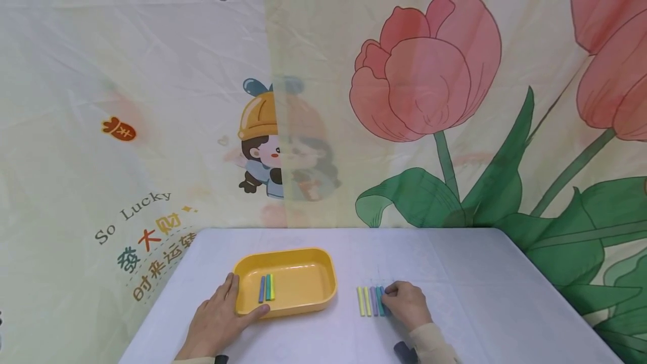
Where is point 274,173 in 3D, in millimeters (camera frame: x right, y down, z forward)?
(-135, -26, 643)

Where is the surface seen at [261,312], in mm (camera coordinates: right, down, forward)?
(-127, 289, 475)

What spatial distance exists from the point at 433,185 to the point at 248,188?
0.528 meters

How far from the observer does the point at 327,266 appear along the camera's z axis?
62.1cm

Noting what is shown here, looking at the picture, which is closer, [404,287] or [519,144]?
[404,287]

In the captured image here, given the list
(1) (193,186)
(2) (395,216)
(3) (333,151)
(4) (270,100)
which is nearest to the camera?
(4) (270,100)

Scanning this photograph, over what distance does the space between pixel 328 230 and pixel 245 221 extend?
274 mm

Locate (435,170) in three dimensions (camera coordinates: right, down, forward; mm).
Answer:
(292, -34, 629)

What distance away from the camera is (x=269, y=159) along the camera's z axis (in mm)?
614

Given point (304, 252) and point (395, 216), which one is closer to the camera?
point (304, 252)

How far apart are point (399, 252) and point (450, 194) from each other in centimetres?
24.1

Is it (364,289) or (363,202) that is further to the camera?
(363,202)

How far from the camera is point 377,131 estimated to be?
552mm

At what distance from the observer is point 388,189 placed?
68.4cm

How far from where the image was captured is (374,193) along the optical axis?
0.687 m

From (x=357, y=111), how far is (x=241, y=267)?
0.505 meters

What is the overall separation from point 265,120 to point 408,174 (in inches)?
15.75

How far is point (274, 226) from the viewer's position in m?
0.786

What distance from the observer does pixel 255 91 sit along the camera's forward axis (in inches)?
20.07

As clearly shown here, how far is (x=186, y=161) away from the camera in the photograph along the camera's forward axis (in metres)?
0.609

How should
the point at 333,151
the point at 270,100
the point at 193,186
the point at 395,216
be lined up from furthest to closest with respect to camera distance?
1. the point at 395,216
2. the point at 193,186
3. the point at 333,151
4. the point at 270,100

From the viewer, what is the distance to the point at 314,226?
0.792 metres

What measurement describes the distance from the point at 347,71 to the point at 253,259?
1.732 feet
